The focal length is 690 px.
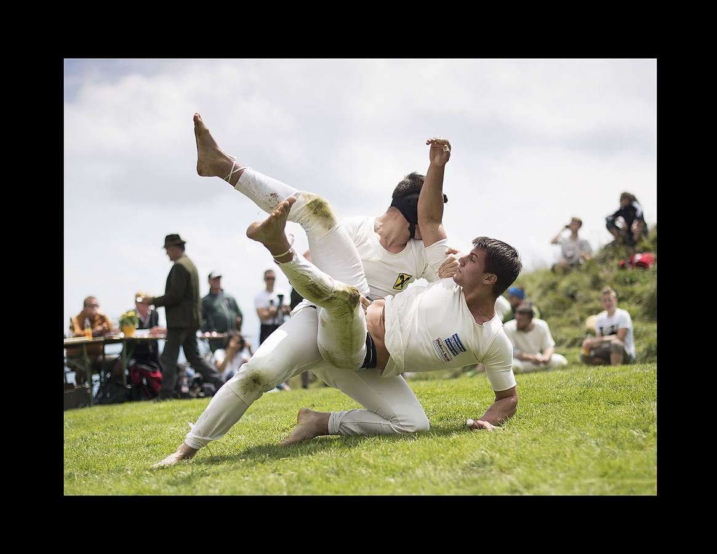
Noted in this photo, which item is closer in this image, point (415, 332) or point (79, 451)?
point (415, 332)

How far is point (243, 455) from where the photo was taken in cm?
469

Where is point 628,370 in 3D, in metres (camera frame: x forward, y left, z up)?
(7.36, -2.87, -0.99)

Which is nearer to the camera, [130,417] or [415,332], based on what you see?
[415,332]

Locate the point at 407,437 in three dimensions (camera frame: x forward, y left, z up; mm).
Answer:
(4758, -334, -1102)

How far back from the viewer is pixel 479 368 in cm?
1247

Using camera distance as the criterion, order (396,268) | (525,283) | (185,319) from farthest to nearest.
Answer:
(525,283)
(185,319)
(396,268)

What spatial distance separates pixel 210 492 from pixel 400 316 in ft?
5.84

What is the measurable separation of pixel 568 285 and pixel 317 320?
12383 mm

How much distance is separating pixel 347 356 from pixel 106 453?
2.56m

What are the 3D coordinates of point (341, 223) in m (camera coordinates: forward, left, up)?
(5.08, 0.12, 0.40)

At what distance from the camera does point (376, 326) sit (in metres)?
4.74

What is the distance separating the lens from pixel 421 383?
9.21 metres

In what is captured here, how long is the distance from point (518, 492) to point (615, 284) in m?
12.8

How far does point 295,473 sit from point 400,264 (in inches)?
75.8

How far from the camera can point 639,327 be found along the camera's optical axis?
13.1 metres

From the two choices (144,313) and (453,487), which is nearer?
(453,487)

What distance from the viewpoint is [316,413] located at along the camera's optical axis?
5.23m

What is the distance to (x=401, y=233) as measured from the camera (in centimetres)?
521

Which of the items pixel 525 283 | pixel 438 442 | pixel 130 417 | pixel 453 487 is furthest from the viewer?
pixel 525 283

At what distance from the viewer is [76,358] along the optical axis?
1177 cm

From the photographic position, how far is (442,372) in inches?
559

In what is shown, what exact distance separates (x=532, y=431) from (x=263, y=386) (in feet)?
5.75
